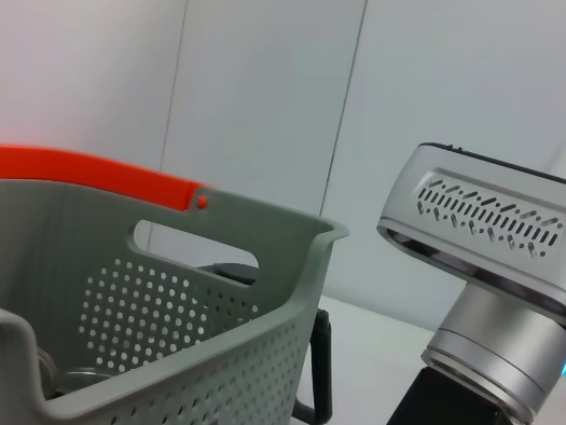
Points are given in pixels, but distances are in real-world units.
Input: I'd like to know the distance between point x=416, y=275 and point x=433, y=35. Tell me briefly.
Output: The distance separating point x=416, y=275 and point x=433, y=35 is roughly 32.0 cm.
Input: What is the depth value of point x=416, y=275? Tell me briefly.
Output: The distance between the lens and point x=416, y=275 is 89.7 cm.
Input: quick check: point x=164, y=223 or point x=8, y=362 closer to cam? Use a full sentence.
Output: From the camera's viewpoint, the closer of point x=164, y=223 and point x=8, y=362 is point x=8, y=362.
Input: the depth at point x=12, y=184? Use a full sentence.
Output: The estimated depth of point x=12, y=184 from the camera is 46.5 cm.
